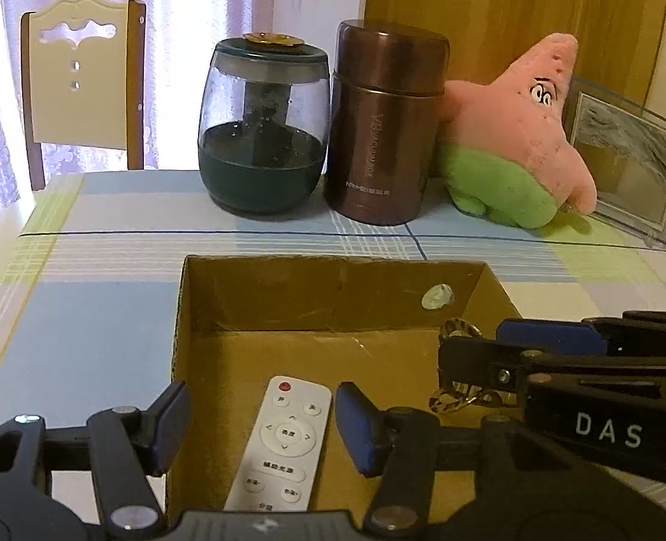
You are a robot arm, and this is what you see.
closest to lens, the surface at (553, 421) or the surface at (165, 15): the surface at (553, 421)
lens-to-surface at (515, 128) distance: 16.5 in
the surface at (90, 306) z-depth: 11.5 in
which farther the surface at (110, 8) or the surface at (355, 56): the surface at (110, 8)
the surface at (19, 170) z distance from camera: 43.6 in
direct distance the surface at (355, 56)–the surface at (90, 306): 12.1 in
